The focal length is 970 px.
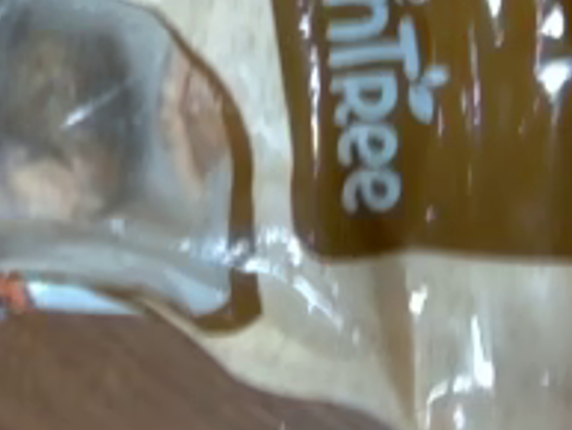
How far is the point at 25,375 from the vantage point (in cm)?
26.3

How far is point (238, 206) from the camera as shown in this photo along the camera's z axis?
18.6 centimetres

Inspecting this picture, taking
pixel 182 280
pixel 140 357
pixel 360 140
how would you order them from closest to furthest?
pixel 360 140 < pixel 182 280 < pixel 140 357

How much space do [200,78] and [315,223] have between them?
0.036m

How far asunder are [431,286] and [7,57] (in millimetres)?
102

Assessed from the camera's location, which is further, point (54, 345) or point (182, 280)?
point (54, 345)

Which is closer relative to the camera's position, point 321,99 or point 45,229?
point 321,99

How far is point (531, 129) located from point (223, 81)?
0.186 ft

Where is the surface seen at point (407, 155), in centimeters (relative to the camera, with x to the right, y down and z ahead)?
(2.0, -1.0, 17.0)

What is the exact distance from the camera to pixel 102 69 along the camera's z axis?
0.195m

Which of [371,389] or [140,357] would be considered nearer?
[371,389]

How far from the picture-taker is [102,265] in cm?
20.7

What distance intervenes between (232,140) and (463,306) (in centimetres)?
5.0

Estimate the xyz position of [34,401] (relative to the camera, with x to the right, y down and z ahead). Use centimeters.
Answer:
(-6.9, 5.1, 26.3)

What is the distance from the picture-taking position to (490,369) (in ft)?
0.581

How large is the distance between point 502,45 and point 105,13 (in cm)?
8.1

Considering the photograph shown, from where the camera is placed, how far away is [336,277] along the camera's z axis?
18.1cm

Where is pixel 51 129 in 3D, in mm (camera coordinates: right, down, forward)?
(-50, -18, 201)

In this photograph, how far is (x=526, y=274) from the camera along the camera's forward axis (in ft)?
0.552

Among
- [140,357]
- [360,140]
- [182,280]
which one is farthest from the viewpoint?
[140,357]

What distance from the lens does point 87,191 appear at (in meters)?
0.200

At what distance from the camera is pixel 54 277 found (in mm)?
217
